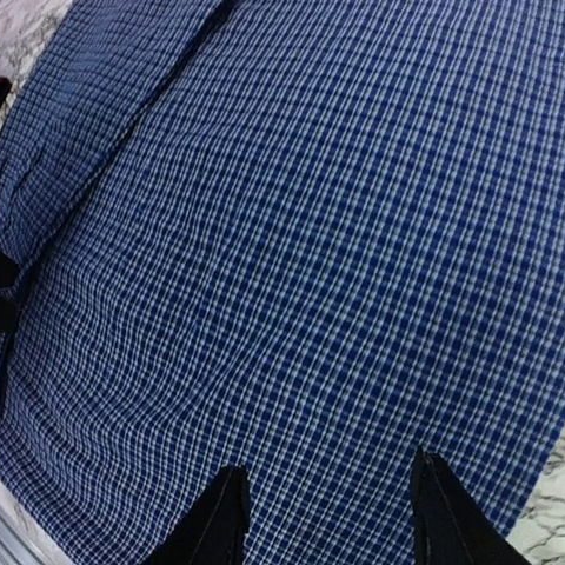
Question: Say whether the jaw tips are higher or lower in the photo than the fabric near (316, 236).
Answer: lower

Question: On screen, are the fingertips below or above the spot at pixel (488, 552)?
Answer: above

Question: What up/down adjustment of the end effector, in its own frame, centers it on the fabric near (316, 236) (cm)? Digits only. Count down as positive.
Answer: -2.9

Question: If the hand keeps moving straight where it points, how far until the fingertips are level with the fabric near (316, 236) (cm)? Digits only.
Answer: 10.1

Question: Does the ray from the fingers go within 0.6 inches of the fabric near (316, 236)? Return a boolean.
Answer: false

